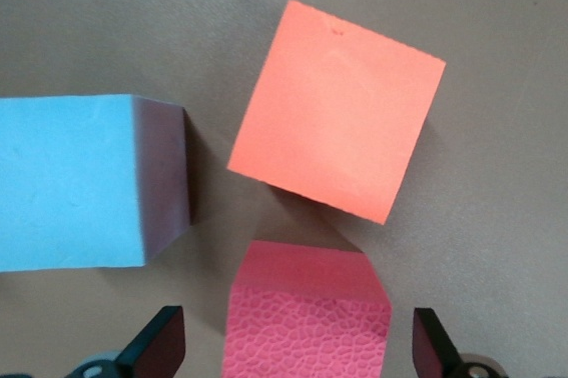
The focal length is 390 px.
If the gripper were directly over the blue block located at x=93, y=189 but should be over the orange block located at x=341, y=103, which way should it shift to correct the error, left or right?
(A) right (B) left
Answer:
A
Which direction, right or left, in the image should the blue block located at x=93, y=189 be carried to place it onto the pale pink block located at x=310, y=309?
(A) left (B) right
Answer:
B
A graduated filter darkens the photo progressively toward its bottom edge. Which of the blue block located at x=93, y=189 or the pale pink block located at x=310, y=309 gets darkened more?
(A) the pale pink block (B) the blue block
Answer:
A
